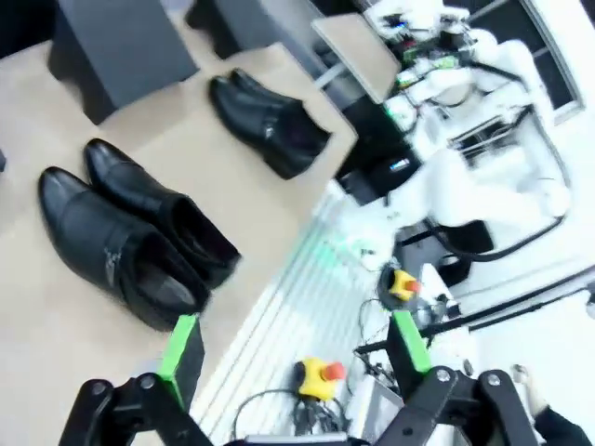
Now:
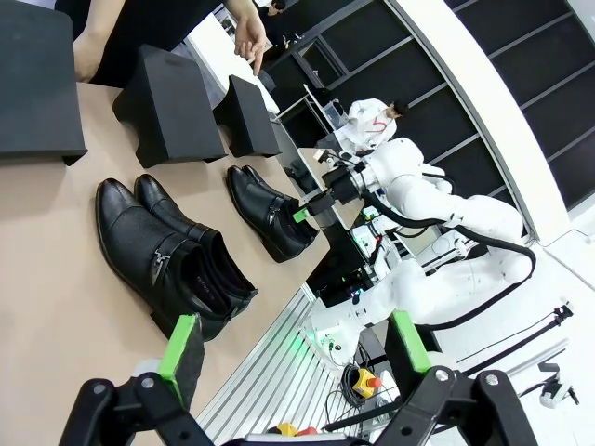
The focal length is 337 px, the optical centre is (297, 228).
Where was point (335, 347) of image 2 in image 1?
[367, 252]
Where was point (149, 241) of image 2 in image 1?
[98, 237]
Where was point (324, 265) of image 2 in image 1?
[359, 142]
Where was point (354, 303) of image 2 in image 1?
[385, 205]
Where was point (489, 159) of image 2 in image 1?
[528, 19]
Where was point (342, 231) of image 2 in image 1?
[373, 105]
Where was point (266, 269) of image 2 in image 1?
[273, 191]
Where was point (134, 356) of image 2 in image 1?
[117, 359]
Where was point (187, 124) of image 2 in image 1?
[136, 55]
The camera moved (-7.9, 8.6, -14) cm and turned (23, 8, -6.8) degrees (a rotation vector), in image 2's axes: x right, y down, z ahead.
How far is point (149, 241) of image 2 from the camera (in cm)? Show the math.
Match in image 1: (98, 237)
Lens distortion: too large to triangulate
Depth ~ 41.4 cm
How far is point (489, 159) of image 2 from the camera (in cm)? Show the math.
Match in image 1: (528, 19)
Lens distortion: too large to triangulate
Depth ~ 378.0 cm
